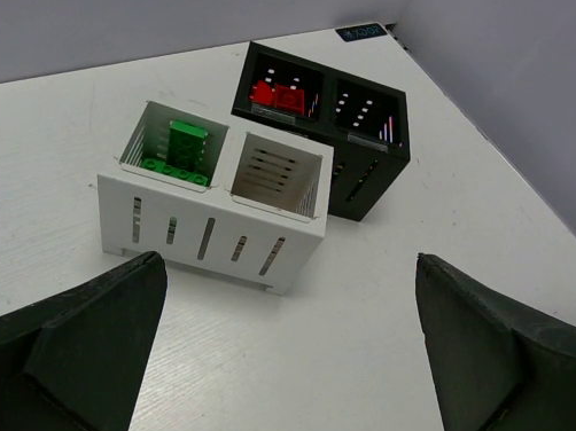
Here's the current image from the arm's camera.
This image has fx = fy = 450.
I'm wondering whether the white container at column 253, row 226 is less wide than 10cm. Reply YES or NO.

NO

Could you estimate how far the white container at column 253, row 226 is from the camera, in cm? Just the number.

38.0

